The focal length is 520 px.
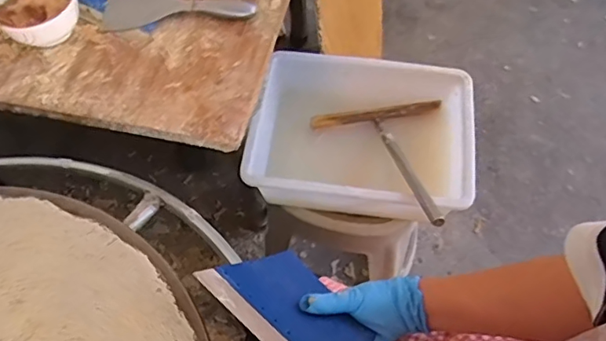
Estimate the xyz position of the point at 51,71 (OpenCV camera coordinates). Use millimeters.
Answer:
(-346, -133, 741)

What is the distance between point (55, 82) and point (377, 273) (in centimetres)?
61.5

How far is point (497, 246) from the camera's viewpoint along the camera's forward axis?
119.2 centimetres

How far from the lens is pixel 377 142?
3.022 ft

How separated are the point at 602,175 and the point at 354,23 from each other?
732 millimetres

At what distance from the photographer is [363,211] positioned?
0.86 metres

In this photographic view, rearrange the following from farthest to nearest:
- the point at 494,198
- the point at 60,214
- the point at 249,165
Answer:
the point at 494,198, the point at 249,165, the point at 60,214

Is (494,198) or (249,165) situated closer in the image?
(249,165)

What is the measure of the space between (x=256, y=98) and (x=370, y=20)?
745mm

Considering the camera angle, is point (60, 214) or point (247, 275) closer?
point (247, 275)

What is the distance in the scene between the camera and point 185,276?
1.19 meters

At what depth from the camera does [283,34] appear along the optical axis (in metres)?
1.58

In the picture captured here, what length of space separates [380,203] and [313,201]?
0.12 metres

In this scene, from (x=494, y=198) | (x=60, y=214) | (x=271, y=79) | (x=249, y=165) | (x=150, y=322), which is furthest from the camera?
(x=494, y=198)

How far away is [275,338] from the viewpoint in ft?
1.64

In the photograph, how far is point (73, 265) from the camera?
0.57 meters

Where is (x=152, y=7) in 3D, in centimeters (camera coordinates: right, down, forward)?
(-22.4, -23.9, 80.8)

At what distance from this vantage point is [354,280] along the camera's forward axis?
117.2 cm

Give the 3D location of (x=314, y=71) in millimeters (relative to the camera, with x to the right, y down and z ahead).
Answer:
(21, -171, 935)

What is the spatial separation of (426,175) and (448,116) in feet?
0.37

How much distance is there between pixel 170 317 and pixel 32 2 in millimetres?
499

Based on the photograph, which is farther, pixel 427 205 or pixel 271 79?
pixel 271 79

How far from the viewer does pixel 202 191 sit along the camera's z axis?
4.243 ft
